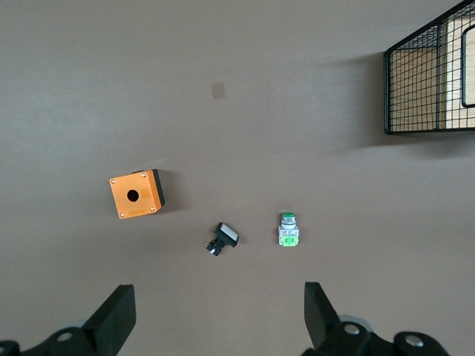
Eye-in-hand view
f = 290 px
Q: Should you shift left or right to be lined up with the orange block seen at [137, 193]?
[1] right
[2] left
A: [2] left
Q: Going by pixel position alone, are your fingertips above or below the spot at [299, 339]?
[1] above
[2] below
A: [1] above
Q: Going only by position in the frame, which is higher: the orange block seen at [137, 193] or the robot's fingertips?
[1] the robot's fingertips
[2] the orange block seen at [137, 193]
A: [2] the orange block seen at [137, 193]
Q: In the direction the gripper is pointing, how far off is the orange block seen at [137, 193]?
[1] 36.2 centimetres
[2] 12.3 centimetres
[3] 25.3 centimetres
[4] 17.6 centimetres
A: [1] 36.2 centimetres
